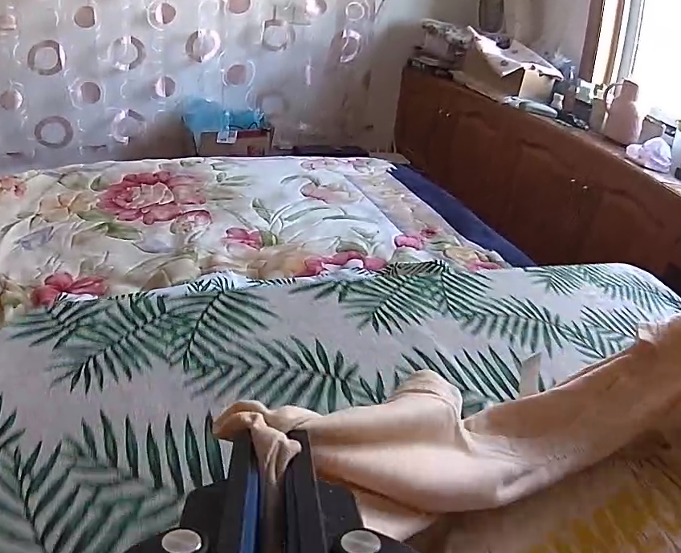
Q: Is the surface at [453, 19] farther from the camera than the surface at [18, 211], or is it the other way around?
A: The surface at [453, 19] is the more distant one.
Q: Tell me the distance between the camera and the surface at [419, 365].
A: I'd estimate 0.31 meters.
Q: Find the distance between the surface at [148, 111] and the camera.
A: Its depth is about 1.76 meters.
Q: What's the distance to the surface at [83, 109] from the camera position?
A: Roughly 1.63 meters.
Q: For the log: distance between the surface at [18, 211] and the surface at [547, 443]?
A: roughly 1.11 meters
